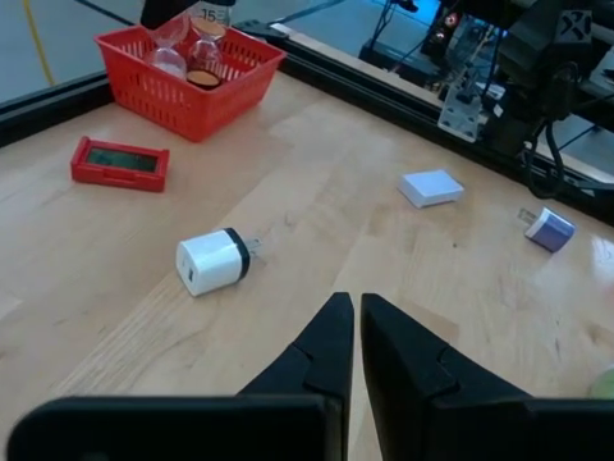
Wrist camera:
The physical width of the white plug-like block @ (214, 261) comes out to 3.2 centimetres.
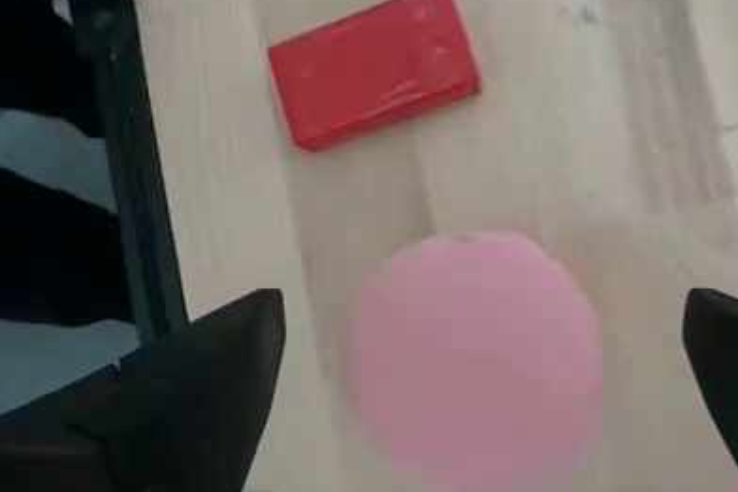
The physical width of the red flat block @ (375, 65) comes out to 3.6 centimetres.
